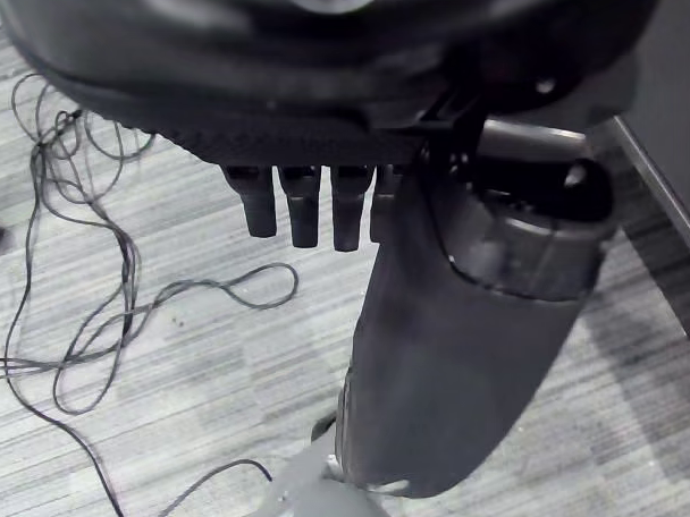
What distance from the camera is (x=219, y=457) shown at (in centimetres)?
58.0

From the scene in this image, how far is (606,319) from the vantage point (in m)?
0.577

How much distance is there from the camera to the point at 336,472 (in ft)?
0.953

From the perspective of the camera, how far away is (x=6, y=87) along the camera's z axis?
0.845 meters

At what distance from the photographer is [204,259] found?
26.79 inches

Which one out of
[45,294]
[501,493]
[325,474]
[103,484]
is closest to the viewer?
[325,474]

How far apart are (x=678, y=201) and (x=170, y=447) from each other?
798mm

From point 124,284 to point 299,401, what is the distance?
16.21 inches

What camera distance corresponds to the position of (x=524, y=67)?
1.89 inches

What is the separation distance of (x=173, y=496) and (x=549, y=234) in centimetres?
73.0

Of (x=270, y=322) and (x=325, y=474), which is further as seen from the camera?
(x=270, y=322)

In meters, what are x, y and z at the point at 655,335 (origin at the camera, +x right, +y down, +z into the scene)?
(0.527, 0.130, 0.562)

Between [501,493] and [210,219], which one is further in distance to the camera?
[210,219]

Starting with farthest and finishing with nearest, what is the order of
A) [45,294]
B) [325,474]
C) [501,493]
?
[45,294] > [501,493] > [325,474]

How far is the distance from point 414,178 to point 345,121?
17 millimetres

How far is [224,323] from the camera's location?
0.642m

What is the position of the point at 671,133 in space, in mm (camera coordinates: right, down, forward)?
(329, -127, 337)

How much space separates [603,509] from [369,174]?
0.680 metres

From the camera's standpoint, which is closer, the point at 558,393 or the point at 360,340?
the point at 360,340

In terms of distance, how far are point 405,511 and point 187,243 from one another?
61.4 centimetres

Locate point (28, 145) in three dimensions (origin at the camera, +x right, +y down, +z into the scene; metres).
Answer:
(-0.707, -0.252, 0.791)

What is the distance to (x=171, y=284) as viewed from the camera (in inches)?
26.48

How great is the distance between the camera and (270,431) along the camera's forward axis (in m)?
0.583
